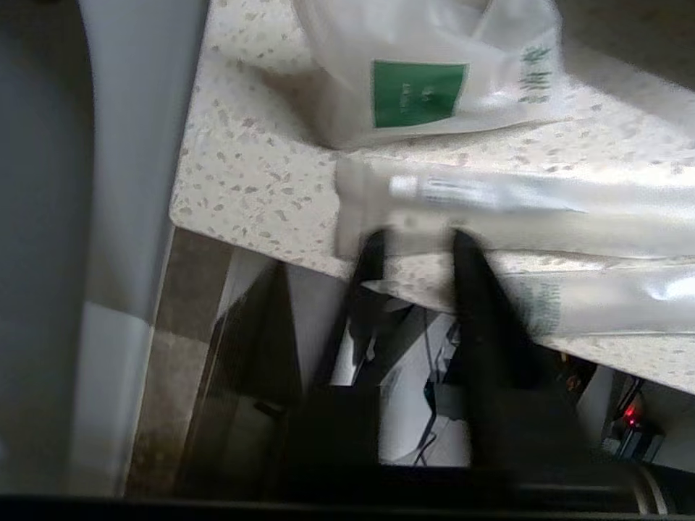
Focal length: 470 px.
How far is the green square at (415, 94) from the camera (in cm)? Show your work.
True size ~ 2.8 cm
Endpoints: (373, 94), (459, 94)
Size in pixels = 459 - 373 = 86 px
Depth = focal length * true size / size in pixels = 470 * 2.8 / 86 = 15.3 cm
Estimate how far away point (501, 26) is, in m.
0.14
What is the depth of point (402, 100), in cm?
15.2
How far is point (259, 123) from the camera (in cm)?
18.0
